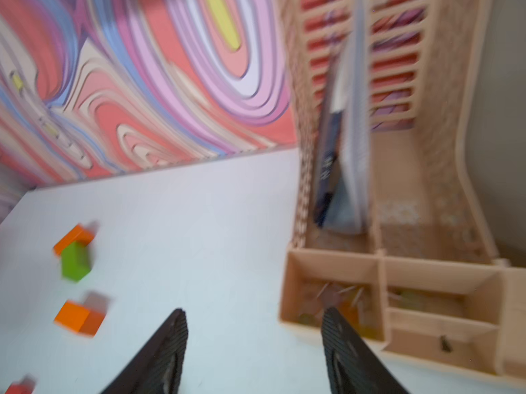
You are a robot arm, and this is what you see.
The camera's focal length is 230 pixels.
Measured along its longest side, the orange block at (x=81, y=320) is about 6 cm.
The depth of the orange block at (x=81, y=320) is 33 cm.
